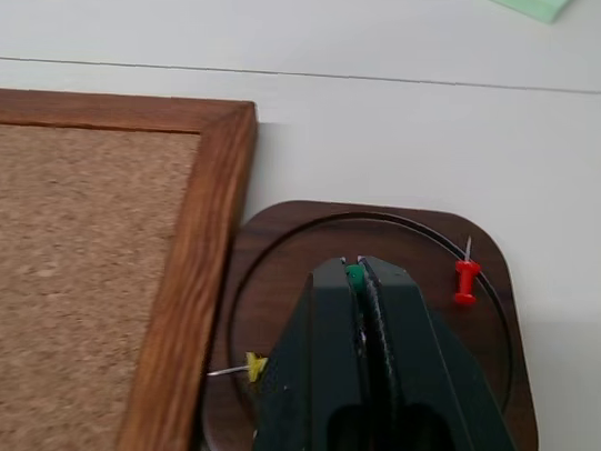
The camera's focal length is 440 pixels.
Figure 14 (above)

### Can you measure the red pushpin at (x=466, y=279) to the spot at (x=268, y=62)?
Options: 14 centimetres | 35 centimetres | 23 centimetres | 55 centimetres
14 centimetres

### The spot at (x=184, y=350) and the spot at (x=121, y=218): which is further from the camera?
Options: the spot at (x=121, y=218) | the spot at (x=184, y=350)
the spot at (x=121, y=218)

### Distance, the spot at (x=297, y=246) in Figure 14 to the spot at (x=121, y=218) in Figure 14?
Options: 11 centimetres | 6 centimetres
6 centimetres

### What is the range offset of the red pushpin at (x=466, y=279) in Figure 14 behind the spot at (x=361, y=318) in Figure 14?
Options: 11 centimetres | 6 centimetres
6 centimetres

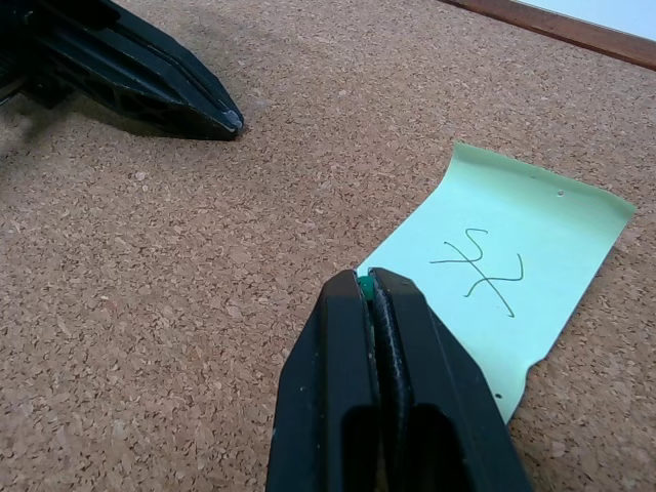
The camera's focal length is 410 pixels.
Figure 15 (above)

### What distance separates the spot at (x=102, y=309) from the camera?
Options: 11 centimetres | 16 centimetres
11 centimetres

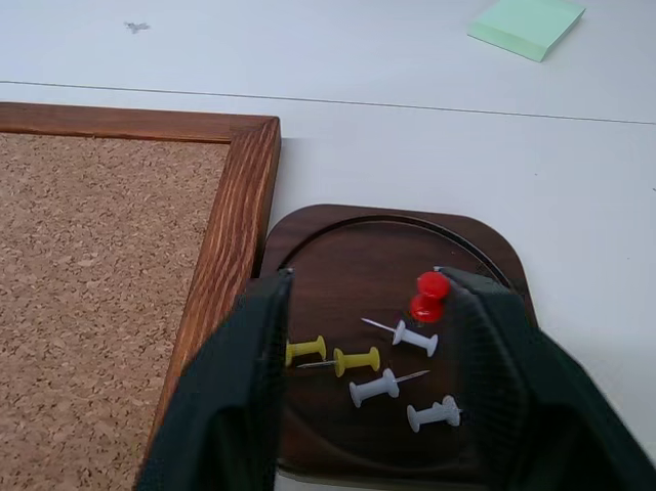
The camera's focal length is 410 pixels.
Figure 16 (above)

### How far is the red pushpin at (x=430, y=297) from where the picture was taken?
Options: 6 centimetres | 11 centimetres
11 centimetres

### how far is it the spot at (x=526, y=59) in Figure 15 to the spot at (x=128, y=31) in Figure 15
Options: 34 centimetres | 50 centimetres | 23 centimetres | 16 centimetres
16 centimetres

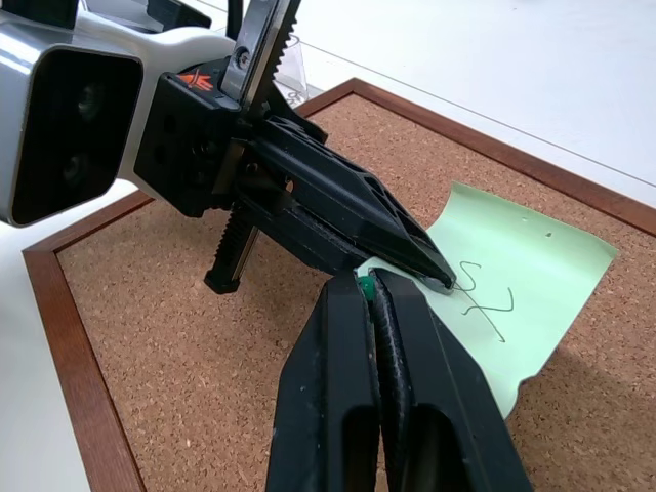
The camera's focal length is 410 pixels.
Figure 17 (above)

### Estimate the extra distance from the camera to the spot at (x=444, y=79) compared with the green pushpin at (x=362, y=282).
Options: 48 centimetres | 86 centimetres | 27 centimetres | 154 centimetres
27 centimetres

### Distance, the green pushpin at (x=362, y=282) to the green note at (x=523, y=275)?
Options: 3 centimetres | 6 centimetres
6 centimetres

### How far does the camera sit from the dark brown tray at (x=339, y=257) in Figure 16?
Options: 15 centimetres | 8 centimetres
15 centimetres

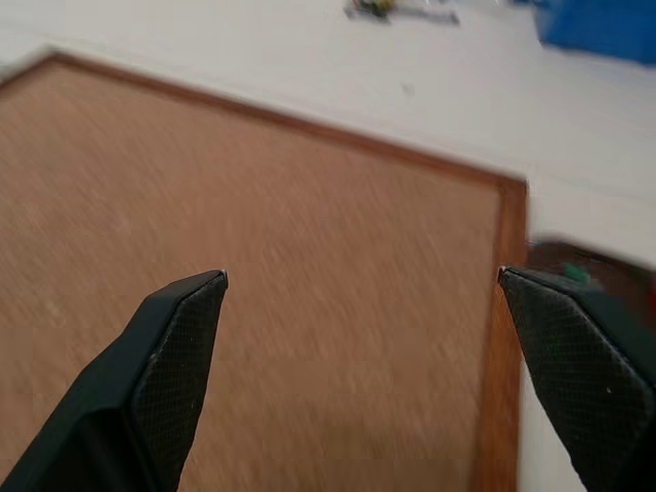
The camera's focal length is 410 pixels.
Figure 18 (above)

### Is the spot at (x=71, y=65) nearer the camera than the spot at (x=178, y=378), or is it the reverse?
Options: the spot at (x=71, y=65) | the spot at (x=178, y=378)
the spot at (x=178, y=378)

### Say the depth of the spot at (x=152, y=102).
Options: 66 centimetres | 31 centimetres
31 centimetres

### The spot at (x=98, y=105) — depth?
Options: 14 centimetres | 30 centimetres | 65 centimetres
30 centimetres

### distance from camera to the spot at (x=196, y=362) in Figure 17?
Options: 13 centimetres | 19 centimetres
19 centimetres

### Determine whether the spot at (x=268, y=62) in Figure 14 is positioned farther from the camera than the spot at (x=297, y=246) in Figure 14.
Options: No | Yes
Yes

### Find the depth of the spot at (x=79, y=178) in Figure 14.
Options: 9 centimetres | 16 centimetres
16 centimetres

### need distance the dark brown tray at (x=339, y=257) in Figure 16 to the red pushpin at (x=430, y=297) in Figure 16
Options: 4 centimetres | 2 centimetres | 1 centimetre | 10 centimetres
4 centimetres

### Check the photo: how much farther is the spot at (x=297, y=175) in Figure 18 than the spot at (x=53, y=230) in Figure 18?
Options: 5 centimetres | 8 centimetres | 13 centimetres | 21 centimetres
5 centimetres

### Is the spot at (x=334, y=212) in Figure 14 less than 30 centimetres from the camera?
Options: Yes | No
Yes

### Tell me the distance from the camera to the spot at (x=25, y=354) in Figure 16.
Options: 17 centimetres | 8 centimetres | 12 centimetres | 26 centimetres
12 centimetres

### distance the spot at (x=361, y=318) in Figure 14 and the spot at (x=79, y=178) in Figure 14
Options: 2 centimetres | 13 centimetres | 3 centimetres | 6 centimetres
13 centimetres

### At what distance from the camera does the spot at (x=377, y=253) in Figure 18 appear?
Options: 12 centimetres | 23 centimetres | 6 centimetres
23 centimetres

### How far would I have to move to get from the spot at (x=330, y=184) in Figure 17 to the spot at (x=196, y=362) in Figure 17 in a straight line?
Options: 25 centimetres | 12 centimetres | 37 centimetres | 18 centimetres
12 centimetres

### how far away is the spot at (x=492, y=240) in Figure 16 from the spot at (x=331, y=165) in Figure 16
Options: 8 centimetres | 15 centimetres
8 centimetres

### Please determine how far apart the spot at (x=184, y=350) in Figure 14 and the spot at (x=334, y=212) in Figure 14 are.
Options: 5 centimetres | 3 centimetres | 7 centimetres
7 centimetres

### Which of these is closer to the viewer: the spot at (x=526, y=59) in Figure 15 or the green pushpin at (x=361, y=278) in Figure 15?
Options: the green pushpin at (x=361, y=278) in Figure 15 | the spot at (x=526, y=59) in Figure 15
the green pushpin at (x=361, y=278) in Figure 15

